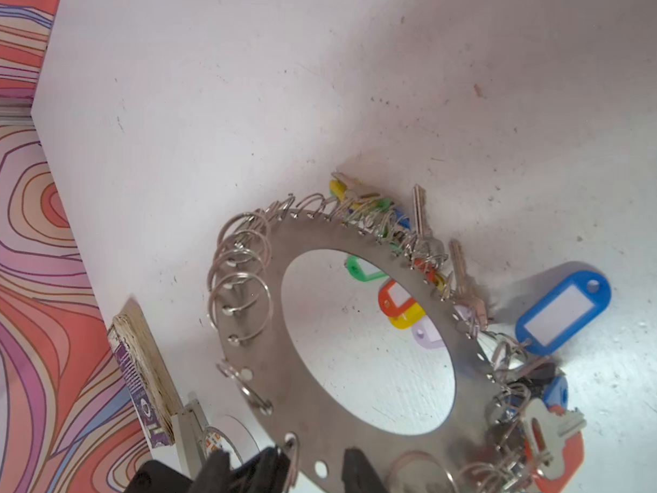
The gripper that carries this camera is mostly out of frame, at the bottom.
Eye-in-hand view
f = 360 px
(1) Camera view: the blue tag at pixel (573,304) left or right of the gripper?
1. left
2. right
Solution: 2
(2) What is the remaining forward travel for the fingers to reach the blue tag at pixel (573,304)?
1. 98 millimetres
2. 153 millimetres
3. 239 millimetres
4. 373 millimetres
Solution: 1
